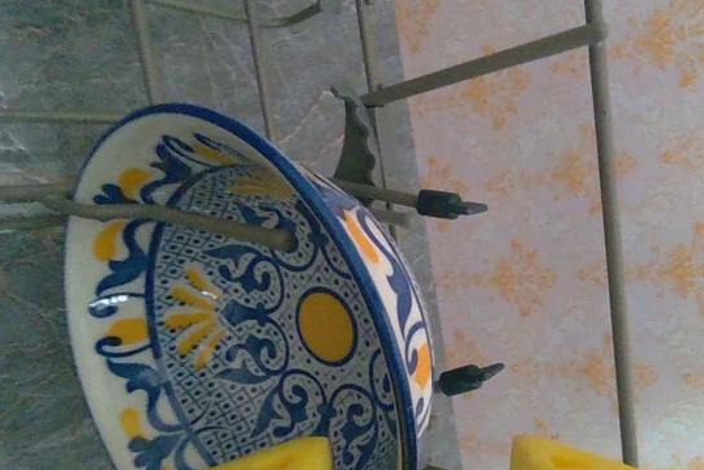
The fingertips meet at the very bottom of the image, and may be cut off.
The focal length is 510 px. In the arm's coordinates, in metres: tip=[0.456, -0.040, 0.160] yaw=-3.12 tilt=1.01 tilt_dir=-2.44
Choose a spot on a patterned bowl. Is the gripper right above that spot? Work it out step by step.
Patterned bowl: pixel (223, 347)
Spot straight below the gripper: (411, 458)
Error right in the image ≈ 0.015 m, after correcting for the viewing angle (in raw pixels, the point is left of the landing spot)
Error up in the image ≈ 0.018 m
Image right, in the arm's axes = (cos(yaw), sin(yaw)) = (cos(-3.12), sin(-3.12)) = (-1.000, -0.022)
Image up, in the arm's axes = (-sin(yaw), cos(yaw)) = (0.022, -1.000)
Move = error right × image right + error up × image up = 0.015 × (-1.000, -0.022) + 0.018 × (0.022, -1.000) = (-0.015, -0.018) m
Target = tip + move = (0.456, -0.040) + (-0.015, -0.018) = (0.441, -0.058) m
Length of the move = √((-0.015)² + (-0.018)²) = 0.023 m
Lined up (within 0.02 m)? 0.023 ≥ 0.02, so no
